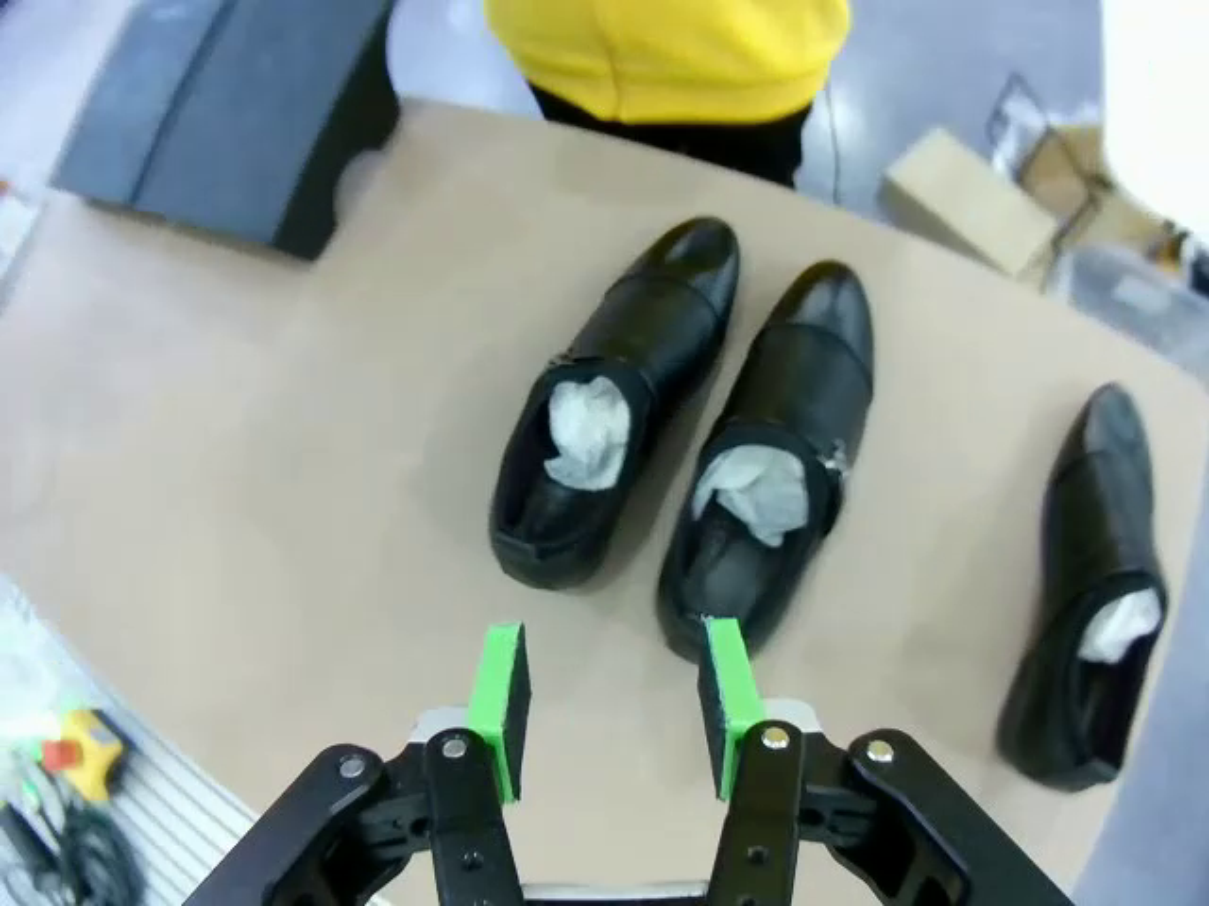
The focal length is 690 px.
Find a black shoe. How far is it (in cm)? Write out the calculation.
Pixel: (652, 335)
Endpoints: (552, 362), (665, 426)
Size in the image = √((665 - 552)² + (426 - 362)²) = 130 px
Physical size ≈ 7.3 cm
Depth = focal length × physical size / size in the image = 690 × 7.3 / 130 = 38.7 cm
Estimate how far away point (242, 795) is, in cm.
42.8
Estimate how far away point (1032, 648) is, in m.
0.369
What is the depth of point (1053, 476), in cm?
39.7
